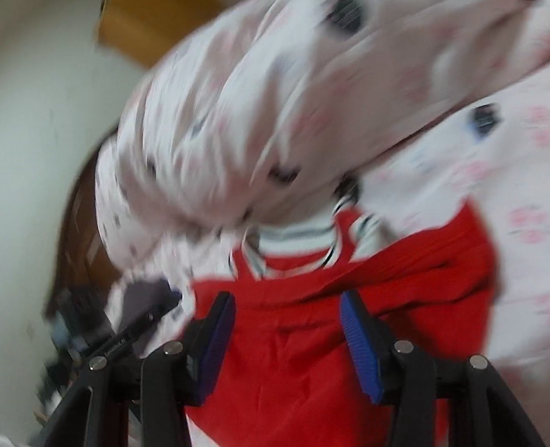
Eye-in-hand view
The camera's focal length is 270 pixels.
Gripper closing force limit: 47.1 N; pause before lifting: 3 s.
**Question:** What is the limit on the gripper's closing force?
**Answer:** 47.1 N

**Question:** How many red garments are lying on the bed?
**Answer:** There is one red garment.

**Question:** How far is the surface at (407, 361) from the spot at (152, 20)? (Unit: cm)
**Answer:** 194.5

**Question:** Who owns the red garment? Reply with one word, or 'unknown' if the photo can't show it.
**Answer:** Unknown

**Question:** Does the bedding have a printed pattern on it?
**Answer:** Yes, it does.

**Question:** Compute the depth of the striped collar at (294, 240) in camera coordinates. (Unit: cm)
**Answer:** 26.3

**Question:** In terms of depth, which comes first from the camera: the spot at (152, 20) or the surface at (351, 410)?
**Answer:** surface at (351, 410)

